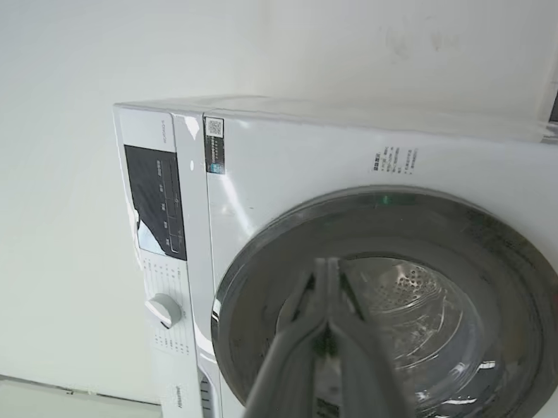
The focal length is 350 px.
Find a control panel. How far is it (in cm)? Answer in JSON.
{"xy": [155, 204], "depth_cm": 47.7}
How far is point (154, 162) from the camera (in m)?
0.450
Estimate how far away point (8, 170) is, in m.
1.107
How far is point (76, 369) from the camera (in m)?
1.497
